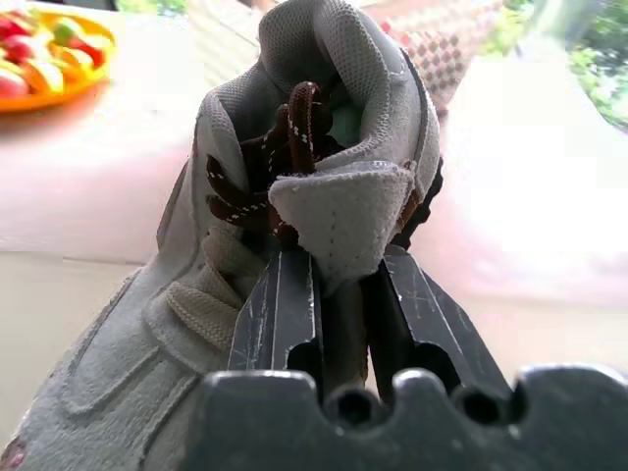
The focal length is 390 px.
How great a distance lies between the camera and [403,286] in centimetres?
6.9

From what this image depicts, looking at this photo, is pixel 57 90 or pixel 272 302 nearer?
pixel 272 302

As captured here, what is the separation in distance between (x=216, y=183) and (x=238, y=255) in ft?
0.066

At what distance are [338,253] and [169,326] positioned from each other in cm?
4.5

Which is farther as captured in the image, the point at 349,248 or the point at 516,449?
the point at 349,248

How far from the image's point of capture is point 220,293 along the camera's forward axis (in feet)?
0.302

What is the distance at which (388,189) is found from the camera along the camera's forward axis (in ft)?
0.227

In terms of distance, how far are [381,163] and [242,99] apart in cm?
5.4

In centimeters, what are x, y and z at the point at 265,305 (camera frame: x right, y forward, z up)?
(-0.8, 7.0, -1.3)

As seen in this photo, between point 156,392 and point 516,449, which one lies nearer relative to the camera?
point 516,449

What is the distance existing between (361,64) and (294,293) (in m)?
0.056

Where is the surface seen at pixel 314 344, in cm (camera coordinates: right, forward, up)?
(0.1, 6.1, -1.7)

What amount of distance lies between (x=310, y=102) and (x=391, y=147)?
2.5 cm

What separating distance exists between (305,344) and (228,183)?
0.053 meters

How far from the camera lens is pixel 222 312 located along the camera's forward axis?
8.9cm

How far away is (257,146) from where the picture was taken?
0.331 feet

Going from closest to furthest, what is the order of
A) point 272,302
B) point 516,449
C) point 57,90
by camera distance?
point 516,449, point 272,302, point 57,90

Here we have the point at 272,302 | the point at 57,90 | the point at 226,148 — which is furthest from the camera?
the point at 57,90

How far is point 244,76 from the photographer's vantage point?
4.54 inches

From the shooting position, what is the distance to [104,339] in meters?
0.095

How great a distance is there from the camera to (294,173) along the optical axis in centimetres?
7.9

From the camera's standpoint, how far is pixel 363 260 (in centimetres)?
7.3

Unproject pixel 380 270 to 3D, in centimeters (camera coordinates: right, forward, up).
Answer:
(1.4, 7.6, -0.7)
